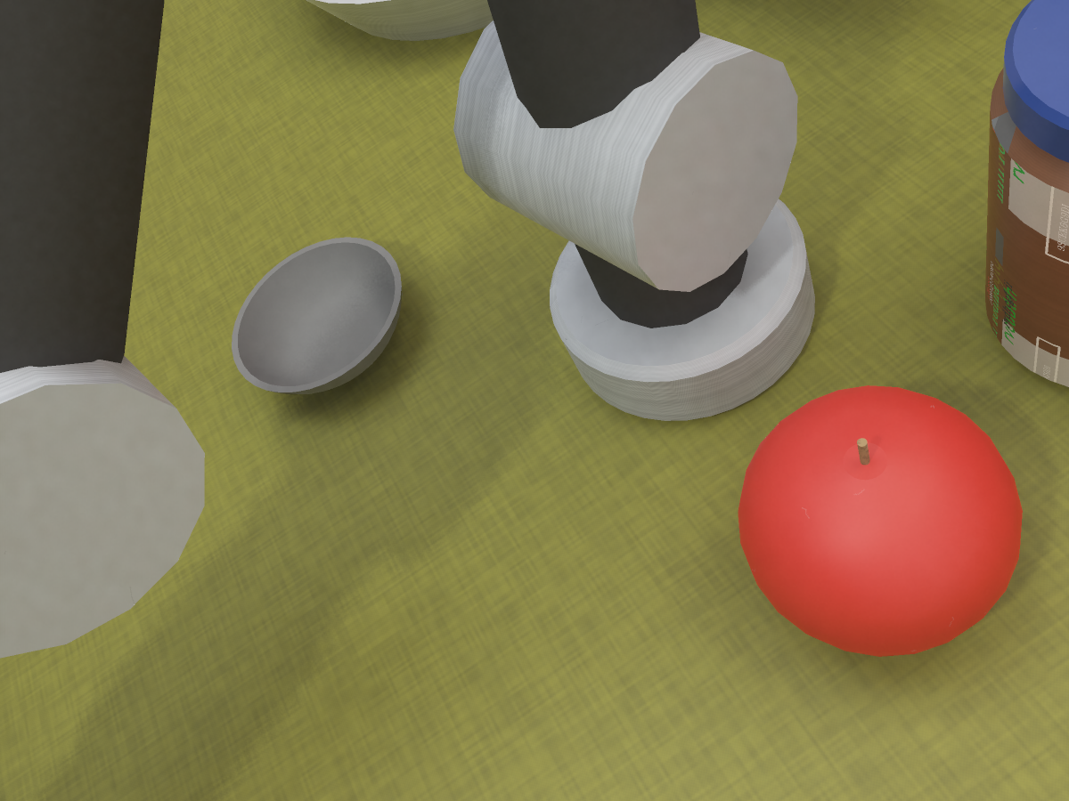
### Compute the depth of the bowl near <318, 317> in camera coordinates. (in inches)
18.5 inches.

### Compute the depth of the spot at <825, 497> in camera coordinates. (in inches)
10.7 inches.

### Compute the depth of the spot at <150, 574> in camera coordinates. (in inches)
10.2 inches.

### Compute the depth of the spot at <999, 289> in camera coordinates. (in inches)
12.9 inches.

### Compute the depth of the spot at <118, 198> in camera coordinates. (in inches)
8.5 inches.

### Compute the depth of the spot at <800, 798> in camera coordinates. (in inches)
11.8 inches.

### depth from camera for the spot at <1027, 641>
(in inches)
11.9 inches.

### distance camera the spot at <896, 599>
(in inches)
10.5 inches.

